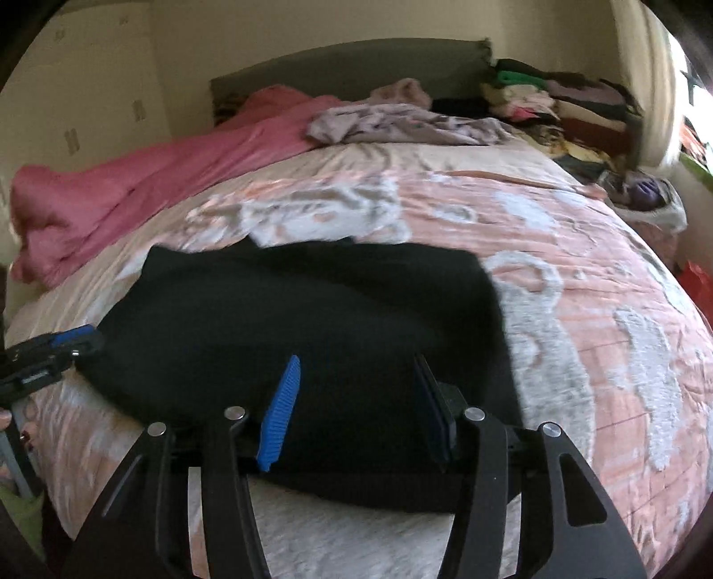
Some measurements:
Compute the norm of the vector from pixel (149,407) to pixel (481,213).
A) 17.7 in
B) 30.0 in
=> A
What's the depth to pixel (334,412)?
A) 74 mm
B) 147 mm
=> B
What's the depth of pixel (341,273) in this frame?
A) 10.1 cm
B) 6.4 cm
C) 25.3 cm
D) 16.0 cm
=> C
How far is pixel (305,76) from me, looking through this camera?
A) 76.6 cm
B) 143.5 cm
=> B
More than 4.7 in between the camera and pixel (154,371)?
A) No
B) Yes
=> B
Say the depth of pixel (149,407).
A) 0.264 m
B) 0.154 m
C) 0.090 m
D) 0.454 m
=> B
